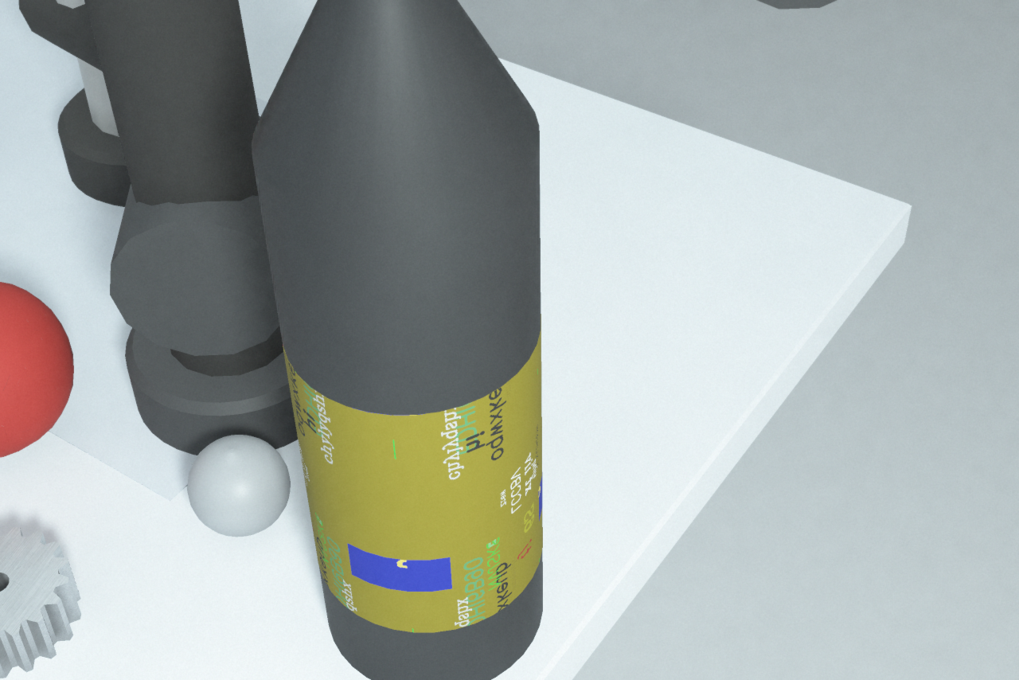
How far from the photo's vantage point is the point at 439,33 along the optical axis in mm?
435

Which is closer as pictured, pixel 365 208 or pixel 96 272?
pixel 365 208

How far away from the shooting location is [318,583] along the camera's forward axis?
642mm

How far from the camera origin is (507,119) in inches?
17.93

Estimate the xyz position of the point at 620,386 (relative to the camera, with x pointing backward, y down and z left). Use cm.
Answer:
(-72.2, 2.2, -5.2)

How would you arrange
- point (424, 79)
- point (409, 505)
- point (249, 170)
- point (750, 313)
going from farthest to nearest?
1. point (750, 313)
2. point (249, 170)
3. point (409, 505)
4. point (424, 79)

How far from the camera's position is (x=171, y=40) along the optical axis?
1.856 feet

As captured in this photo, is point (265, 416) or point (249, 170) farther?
point (265, 416)

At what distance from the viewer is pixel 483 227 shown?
0.455m

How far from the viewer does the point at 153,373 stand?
0.683 meters

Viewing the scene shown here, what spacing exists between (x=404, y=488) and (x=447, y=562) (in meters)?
0.043

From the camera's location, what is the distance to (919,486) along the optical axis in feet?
5.311

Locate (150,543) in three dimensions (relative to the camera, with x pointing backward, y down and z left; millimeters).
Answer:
(-659, 86, 152)

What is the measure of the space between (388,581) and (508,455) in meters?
0.069

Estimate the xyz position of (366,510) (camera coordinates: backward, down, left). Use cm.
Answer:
(-53.2, 5.8, 4.9)

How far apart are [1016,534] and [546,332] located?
3.207 ft

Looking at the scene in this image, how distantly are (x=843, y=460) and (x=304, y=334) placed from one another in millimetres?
1240

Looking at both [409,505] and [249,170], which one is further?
[249,170]

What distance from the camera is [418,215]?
0.442 m

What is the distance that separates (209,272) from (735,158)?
0.339 meters

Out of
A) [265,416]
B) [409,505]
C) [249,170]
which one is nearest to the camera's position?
[409,505]

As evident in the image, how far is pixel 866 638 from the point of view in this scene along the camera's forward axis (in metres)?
1.481

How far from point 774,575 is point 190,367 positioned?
97.0 cm
